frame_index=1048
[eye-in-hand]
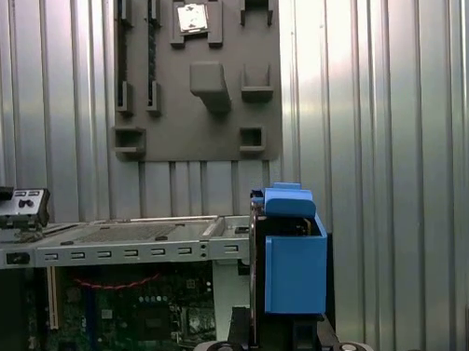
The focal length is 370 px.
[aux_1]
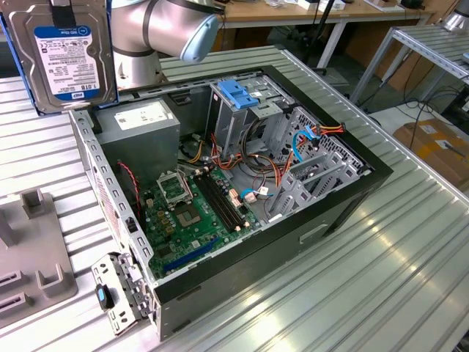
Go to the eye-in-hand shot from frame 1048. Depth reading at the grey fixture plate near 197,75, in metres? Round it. 0.33 m.
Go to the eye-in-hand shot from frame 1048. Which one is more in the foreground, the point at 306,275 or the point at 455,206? The point at 306,275.
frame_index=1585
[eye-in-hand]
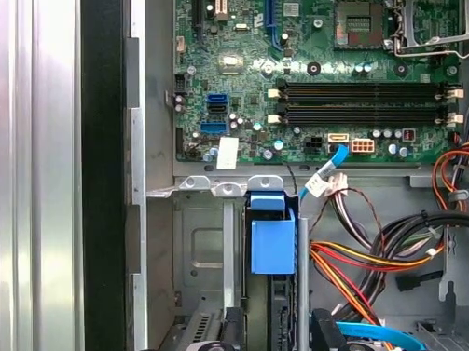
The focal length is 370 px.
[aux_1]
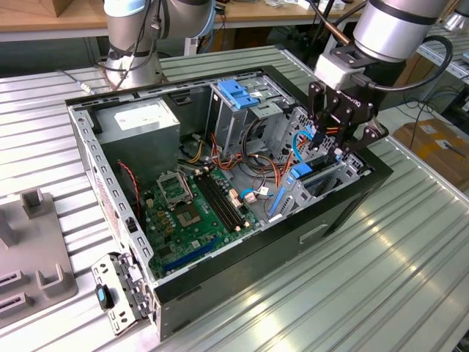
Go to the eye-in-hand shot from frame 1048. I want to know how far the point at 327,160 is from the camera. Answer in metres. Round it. 0.47 m.
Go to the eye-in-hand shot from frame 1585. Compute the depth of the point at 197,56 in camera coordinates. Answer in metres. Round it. 0.32 m.
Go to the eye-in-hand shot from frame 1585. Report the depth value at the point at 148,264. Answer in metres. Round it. 0.18 m.
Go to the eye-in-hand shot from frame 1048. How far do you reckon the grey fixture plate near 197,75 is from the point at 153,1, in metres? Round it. 0.18 m.
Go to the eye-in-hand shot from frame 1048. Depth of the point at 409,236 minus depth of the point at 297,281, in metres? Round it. 0.35 m.
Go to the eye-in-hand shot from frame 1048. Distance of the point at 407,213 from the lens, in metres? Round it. 0.46 m.
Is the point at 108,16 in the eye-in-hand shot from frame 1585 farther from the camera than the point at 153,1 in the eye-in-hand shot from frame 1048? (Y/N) N.
